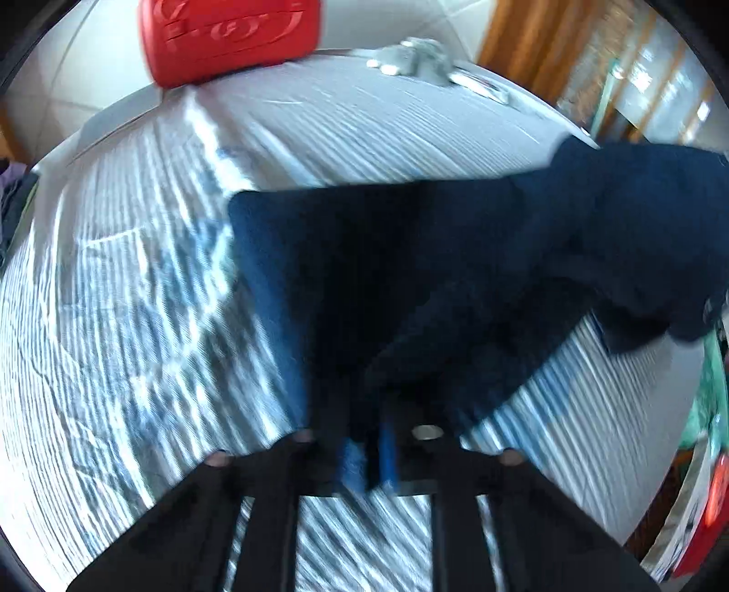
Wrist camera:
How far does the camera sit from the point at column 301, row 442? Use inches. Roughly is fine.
I'd estimate 3in.
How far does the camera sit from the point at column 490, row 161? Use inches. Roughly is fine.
I'd estimate 10in.
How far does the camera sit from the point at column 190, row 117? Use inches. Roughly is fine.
I'd estimate 10in.
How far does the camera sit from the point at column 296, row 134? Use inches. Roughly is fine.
I'd estimate 9in.
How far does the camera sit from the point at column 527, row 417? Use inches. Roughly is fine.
I'd estimate 6in.
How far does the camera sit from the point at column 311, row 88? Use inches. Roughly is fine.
I'd estimate 12in.
